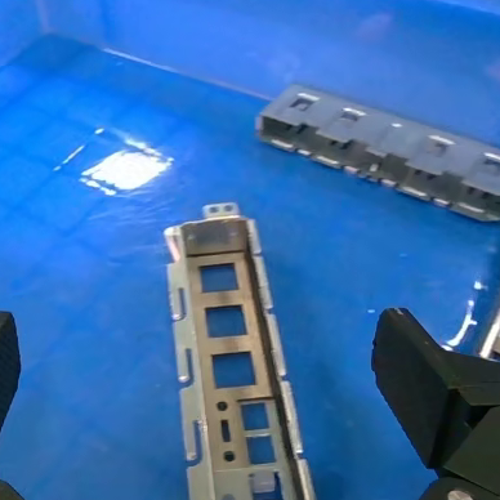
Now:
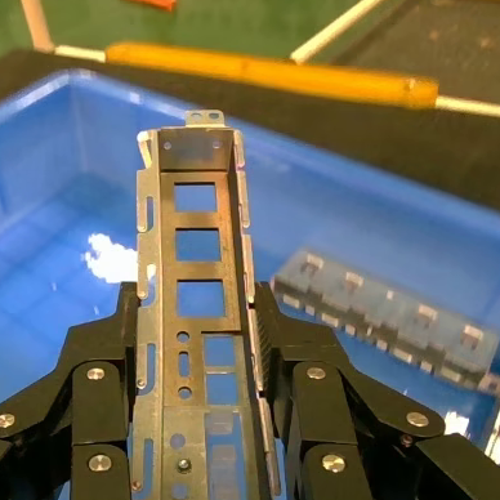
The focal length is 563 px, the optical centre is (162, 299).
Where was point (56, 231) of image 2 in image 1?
[13, 94]
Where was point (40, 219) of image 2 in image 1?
out of view
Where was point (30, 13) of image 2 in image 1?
out of view
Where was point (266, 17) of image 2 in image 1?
out of view
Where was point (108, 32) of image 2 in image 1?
out of view
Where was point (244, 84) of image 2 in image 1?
out of view
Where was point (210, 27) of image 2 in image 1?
out of view
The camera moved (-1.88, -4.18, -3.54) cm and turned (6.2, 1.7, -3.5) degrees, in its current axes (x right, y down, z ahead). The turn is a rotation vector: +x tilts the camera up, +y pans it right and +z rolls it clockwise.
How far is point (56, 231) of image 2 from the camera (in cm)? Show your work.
Same point in image 1: (13, 94)
Lens distortion: small
Without the rotation = (13, 94) rotated by (-6.2, -1.7, 3.5) degrees = (11, 150)
Shift in y = 150 - 231 = -81 px
Pixels from centre = 150 - 299 = -149 px
Depth = (focal length * move down - pixels from centre * move ahead) / shift = (563 * (-4.18) - (-149) * (-3.54)) / (-81) = (-2353.34 - 527.46) / (-81) = -2880.8 / (-81) = 35.6 cm
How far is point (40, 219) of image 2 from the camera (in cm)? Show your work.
Same point in image 1: out of view, so can't triangulate
Estimated depth ≈ 36.0 cm
